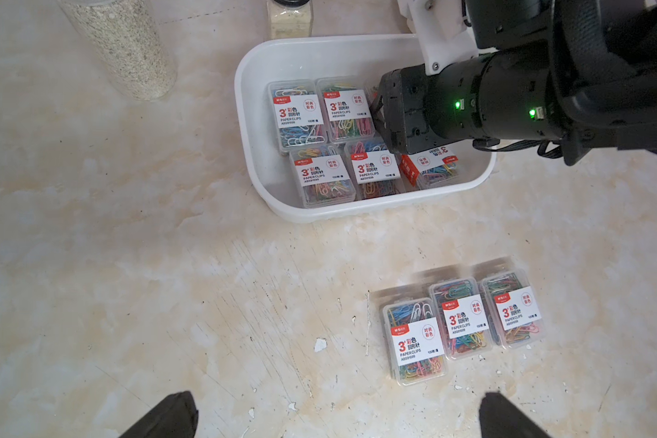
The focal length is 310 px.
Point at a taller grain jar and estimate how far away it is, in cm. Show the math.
Position in the image: (120, 36)
Edge pixels: (91, 43), (146, 3)
Apparent size = √((146 − 91)² + (43 − 3)²) = 68 px
Physical size ≈ 5.3 cm
Distance from the camera = focal length × physical size / apparent size = 310 × 5.3 / 68 = 24.2 cm
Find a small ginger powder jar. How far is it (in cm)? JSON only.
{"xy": [288, 2], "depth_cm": 26.0}
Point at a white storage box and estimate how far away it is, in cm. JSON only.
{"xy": [242, 118], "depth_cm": 25.8}
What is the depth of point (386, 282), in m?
0.318
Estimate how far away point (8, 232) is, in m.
0.267
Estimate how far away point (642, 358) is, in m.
0.347
